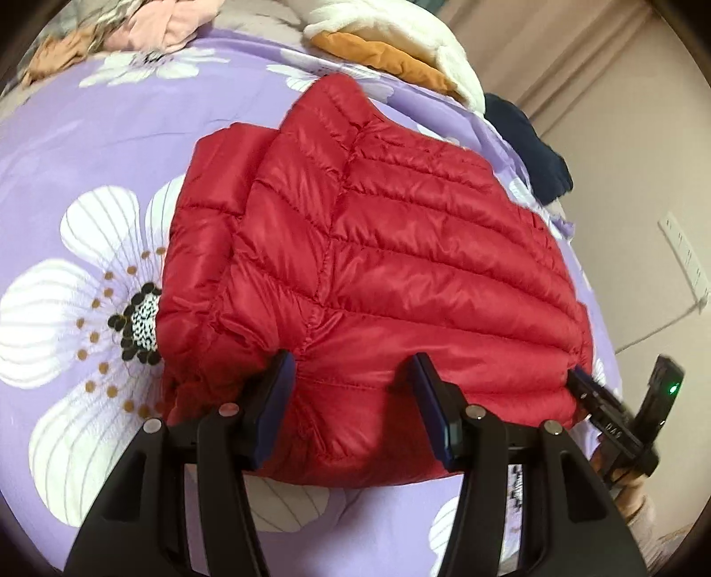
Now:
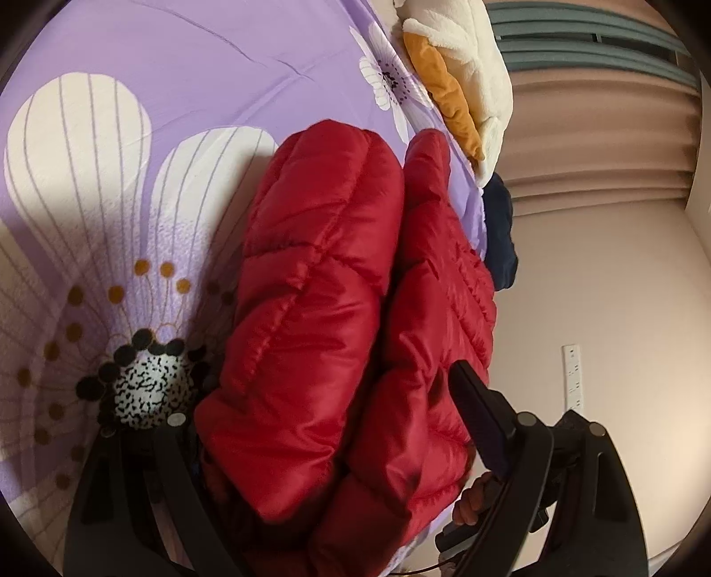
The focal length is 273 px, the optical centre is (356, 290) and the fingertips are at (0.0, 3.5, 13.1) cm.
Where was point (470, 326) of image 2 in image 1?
[429, 199]
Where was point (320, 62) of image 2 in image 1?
[247, 104]
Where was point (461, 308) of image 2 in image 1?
[398, 189]
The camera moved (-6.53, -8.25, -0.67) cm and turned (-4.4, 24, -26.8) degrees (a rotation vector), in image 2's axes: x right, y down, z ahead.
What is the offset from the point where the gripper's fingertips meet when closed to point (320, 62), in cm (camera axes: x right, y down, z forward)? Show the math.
In image 1: (247, 104)
Lens distortion: too large to triangulate
Depth ≈ 18.3 cm
Right of the camera ≈ -3.3 cm
Down from the camera ≈ -20.8 cm
From the fingertips = (right, down, depth) − fingertips = (-3.3, -20.8, 18.3) − (0.0, 3.5, 13.1) = (-3.3, -24.3, 5.2) cm
Would the fingertips close on that exact spot? no
